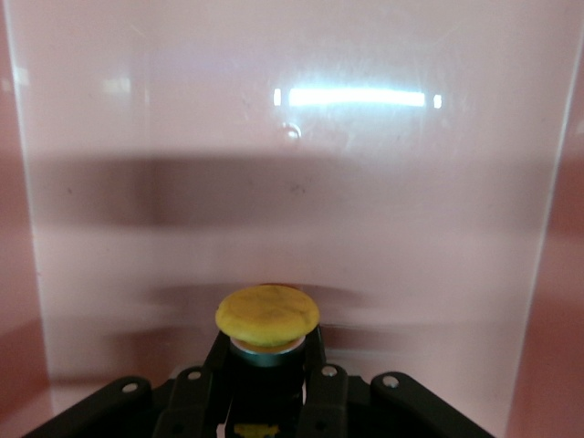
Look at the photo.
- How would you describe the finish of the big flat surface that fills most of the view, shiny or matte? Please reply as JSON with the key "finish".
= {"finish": "shiny"}
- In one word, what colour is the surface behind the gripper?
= Pink
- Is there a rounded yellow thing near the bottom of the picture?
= Yes, there is.
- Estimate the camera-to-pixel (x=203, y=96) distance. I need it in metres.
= 0.137
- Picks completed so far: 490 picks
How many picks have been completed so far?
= So far, 490 picks have been completed.
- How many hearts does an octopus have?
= An octopus has three hearts.
